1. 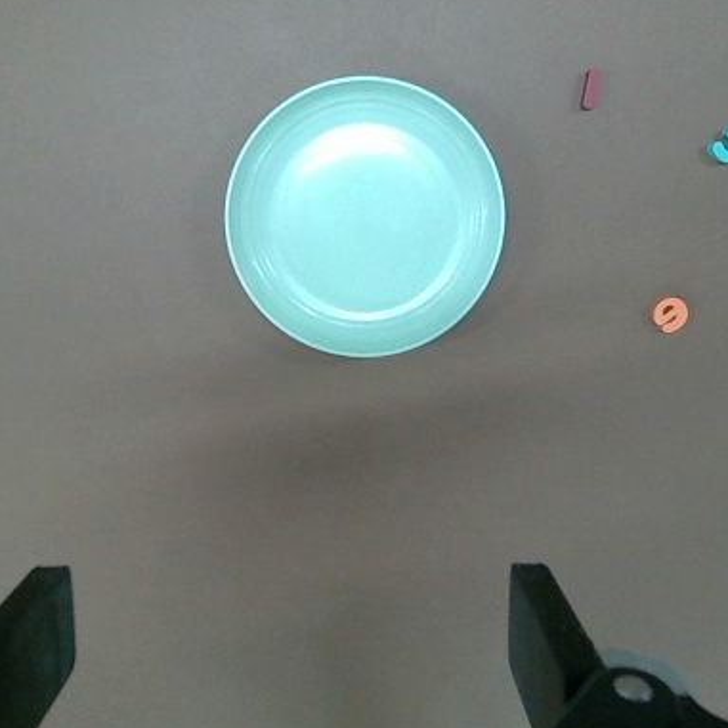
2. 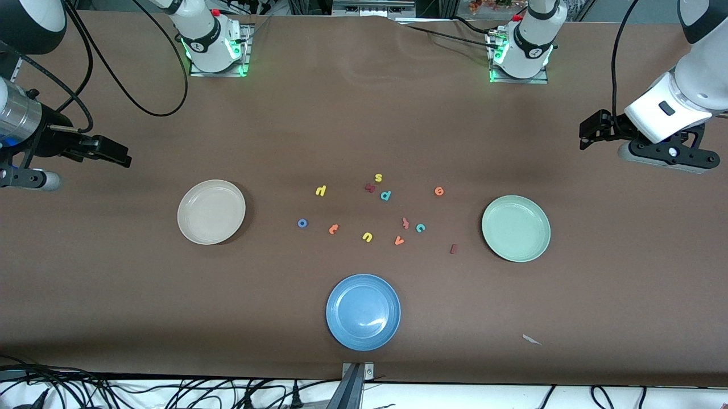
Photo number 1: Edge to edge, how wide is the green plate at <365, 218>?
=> 19.8 centimetres.
